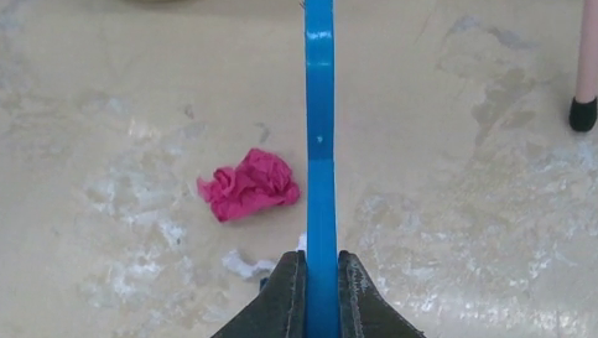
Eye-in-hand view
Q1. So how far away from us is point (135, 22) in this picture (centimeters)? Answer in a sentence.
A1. Point (135, 22) is at a depth of 51.3 centimeters.

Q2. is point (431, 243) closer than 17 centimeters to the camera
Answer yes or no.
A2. no

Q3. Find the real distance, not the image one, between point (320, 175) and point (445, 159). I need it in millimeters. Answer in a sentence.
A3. The distance separating point (320, 175) and point (445, 159) is roughly 286 millimeters.

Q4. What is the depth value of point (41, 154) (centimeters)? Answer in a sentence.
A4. Along the camera's viewing axis, point (41, 154) is 48.2 centimeters out.

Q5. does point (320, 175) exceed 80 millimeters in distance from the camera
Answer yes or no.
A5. yes

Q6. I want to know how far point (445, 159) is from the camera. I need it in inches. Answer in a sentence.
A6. Point (445, 159) lies at roughly 16.3 inches from the camera.

